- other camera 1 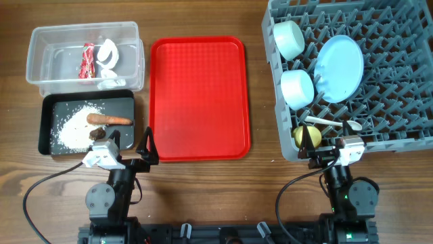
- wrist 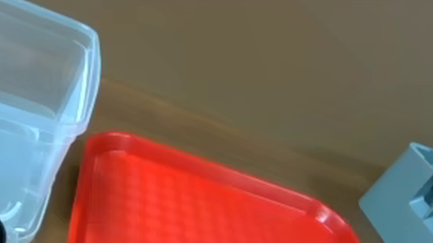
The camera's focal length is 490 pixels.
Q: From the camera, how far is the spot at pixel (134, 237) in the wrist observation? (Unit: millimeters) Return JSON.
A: {"answer_mm": 370}
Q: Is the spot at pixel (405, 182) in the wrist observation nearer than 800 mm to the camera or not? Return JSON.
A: {"answer": true}
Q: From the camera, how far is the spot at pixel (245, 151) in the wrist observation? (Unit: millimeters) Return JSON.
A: {"answer_mm": 602}
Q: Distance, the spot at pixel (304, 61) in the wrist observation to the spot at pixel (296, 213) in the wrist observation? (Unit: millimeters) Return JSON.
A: {"answer_mm": 209}
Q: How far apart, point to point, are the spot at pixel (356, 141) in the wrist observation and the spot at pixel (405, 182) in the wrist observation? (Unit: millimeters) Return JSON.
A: {"answer_mm": 136}
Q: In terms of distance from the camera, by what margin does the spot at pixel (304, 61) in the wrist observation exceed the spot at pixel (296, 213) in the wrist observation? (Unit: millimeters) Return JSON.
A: {"answer_mm": 110}
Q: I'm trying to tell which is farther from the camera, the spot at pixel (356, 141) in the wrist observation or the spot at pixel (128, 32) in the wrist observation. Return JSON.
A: {"answer": "spot at pixel (356, 141) in the wrist observation"}
